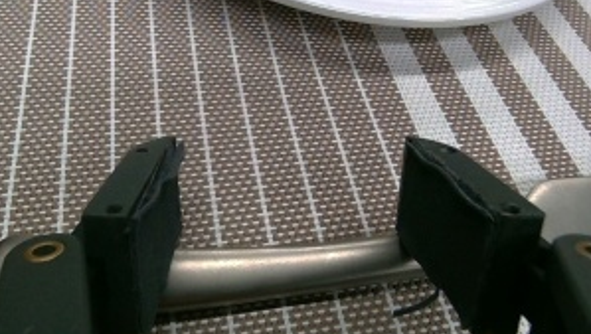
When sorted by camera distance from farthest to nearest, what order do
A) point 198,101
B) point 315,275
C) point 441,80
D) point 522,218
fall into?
point 441,80
point 198,101
point 315,275
point 522,218

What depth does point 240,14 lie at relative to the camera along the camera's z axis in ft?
0.481

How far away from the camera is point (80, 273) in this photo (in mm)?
56

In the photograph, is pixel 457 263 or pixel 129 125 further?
pixel 129 125

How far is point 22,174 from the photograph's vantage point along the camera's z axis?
10.6cm

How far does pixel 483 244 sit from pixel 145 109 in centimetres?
9.4

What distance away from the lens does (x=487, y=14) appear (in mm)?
138

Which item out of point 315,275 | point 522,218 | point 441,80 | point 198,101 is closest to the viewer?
point 522,218

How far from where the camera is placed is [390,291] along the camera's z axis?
108 millimetres

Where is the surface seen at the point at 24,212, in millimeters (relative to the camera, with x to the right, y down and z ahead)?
(-68, 11, 101)

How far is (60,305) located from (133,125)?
7.5 cm

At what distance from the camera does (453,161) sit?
8.5 cm

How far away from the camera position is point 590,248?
0.067m

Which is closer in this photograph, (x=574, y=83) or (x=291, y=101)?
(x=291, y=101)

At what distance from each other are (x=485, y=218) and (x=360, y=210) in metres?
0.049

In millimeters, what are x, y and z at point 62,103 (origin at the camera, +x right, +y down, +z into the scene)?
(-68, -18, 118)

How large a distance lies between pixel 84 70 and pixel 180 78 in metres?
0.030

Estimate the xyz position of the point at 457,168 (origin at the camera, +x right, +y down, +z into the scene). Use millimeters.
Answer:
(29, 0, 82)

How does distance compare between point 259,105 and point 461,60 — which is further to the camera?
point 461,60

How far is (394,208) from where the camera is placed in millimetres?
120

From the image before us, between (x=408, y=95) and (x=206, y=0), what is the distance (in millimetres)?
77

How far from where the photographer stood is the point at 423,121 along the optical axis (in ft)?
0.447

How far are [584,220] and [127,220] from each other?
10.6cm
